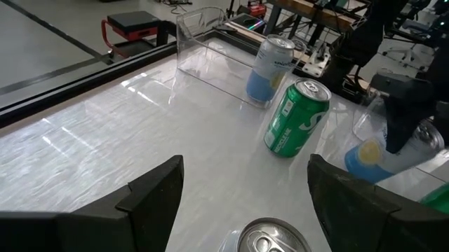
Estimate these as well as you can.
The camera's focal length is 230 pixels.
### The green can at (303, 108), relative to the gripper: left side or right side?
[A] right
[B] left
A

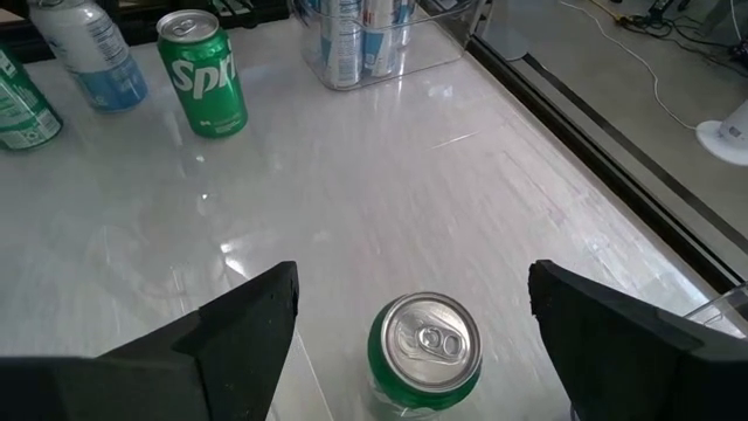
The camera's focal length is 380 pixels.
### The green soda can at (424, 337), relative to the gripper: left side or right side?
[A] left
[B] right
B

